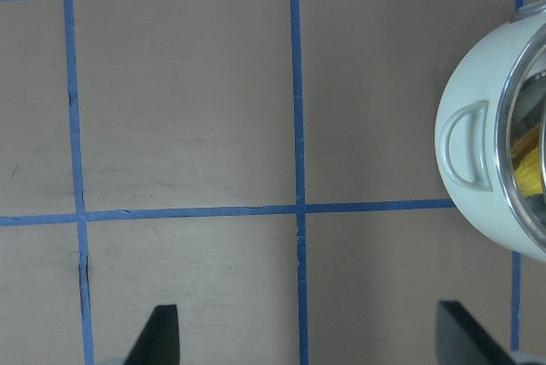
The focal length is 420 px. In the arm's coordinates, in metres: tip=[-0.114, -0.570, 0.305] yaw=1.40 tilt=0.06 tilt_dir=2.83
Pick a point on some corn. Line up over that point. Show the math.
Corn: pixel (527, 175)
Going straight down, the gripper lands at: (280, 199)
Error right in the picture ≈ 0.225 m
Error up in the picture ≈ 0.031 m
Picture right, in the arm's axes = (cos(yaw), sin(yaw)) = (cos(1.40), sin(1.40)) = (0.170, 0.985)
Picture up, in the arm's axes = (-sin(yaw), cos(yaw)) = (-0.985, 0.170)
Move = error right × picture right + error up × picture up = 0.225 × (0.170, 0.985) + 0.031 × (-0.985, 0.170) = (0.008, 0.227) m
Target = tip + move = (-0.114, -0.570) + (0.008, 0.227) = (-0.106, -0.343) m
Distance to move = √(0.008² + 0.227²) = 0.227 m
Lined up before moving (within 0.02 m)? 0.227 ≥ 0.02, so no
